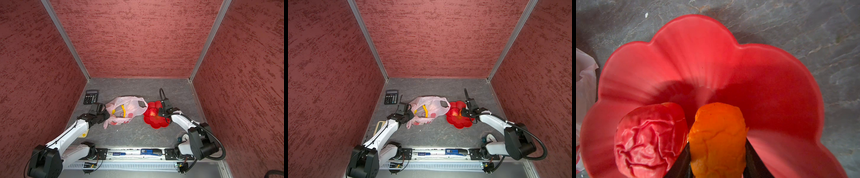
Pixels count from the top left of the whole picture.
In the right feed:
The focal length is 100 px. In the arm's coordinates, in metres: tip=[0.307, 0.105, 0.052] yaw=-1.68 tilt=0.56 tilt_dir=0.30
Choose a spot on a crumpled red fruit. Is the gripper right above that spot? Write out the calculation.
Crumpled red fruit: pixel (649, 139)
Where the gripper would land: (715, 143)
Error right in the image ≈ -0.052 m
Error up in the image ≈ 0.007 m
Image right, in the arm's axes = (cos(yaw), sin(yaw)) = (cos(-1.68), sin(-1.68)) = (-0.109, -0.994)
Image up, in the arm's axes = (-sin(yaw), cos(yaw)) = (0.994, -0.109)
Move = error right × image right + error up × image up = -0.052 × (-0.109, -0.994) + 0.007 × (0.994, -0.109) = (0.013, 0.051) m
New position = tip + move = (0.307, 0.105) + (0.013, 0.051) = (0.320, 0.156) m
Length of the move = √(0.013² + 0.051²) = 0.053 m
Lined up (within 0.02 m)? 0.053 ≥ 0.02, so no
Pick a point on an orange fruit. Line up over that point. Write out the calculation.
Orange fruit: pixel (717, 130)
Where the gripper would land: (715, 143)
Error right in the image ≈ 0.008 m
Error up in the image ≈ 0.020 m
Image right, in the arm's axes = (cos(yaw), sin(yaw)) = (cos(-1.68), sin(-1.68)) = (-0.109, -0.994)
Image up, in the arm's axes = (-sin(yaw), cos(yaw)) = (0.994, -0.109)
Move = error right × image right + error up × image up = 0.008 × (-0.109, -0.994) + 0.020 × (0.994, -0.109) = (0.019, -0.010) m
New position = tip + move = (0.307, 0.105) + (0.019, -0.010) = (0.326, 0.095) m
Length of the move = √(0.019² + (-0.010)²) = 0.021 m
Already lined up (within 0.02 m)? 0.021 ≥ 0.02, so no
